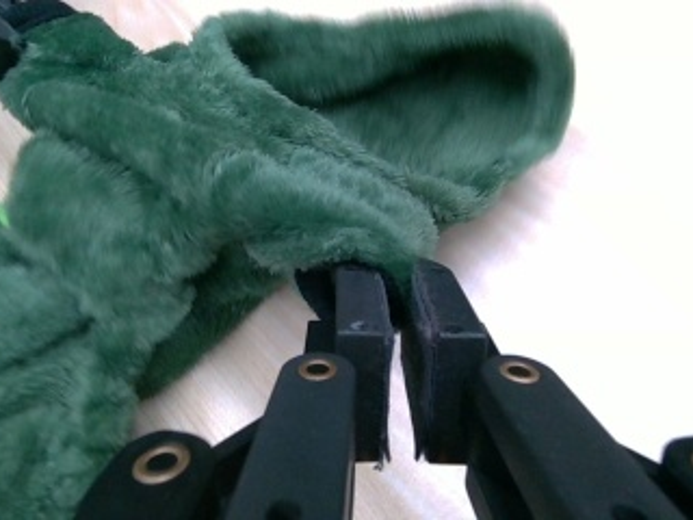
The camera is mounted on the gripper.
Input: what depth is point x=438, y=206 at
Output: Approximately 0.15 meters
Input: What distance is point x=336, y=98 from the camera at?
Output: Approximately 0.18 meters
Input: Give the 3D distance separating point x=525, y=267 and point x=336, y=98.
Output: Approximately 0.09 meters
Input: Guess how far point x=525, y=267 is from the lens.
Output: Approximately 0.17 meters
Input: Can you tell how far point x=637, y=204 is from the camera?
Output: Approximately 0.18 meters
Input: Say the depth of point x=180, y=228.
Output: Approximately 0.12 meters
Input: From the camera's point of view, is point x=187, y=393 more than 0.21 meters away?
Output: No
